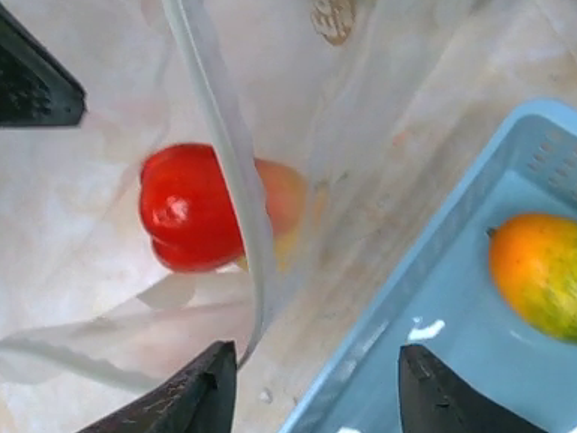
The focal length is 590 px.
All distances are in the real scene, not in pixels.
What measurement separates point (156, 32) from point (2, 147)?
0.461 ft

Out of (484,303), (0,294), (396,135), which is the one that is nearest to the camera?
(484,303)

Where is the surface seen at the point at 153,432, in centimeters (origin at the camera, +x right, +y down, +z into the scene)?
(-1.9, 3.1, 8.4)

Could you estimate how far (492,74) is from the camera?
0.381 metres

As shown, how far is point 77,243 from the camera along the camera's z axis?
0.419 m

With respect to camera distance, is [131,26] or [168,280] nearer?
[168,280]

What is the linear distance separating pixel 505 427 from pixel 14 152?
43.5 cm

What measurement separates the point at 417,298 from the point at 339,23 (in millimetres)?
195

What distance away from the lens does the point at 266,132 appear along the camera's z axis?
1.331 ft

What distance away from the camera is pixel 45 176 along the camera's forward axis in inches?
17.10

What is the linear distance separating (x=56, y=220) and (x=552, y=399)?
0.349 metres

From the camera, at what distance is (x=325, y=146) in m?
0.395

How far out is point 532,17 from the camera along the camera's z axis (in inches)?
15.07

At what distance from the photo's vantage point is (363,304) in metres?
0.368

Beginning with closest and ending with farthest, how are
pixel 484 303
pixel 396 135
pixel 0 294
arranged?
pixel 484 303, pixel 396 135, pixel 0 294

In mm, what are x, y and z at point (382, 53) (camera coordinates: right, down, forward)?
(64, -109, 400)

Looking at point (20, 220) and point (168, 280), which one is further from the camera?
point (20, 220)

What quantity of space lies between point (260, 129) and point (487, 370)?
21.6cm

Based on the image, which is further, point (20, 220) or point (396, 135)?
point (20, 220)

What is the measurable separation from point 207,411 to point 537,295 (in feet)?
0.793

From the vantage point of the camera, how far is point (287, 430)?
0.909 ft

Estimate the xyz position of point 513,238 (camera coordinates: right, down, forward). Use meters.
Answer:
(0.123, 0.012, 0.313)

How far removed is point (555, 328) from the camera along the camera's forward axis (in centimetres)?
30.1
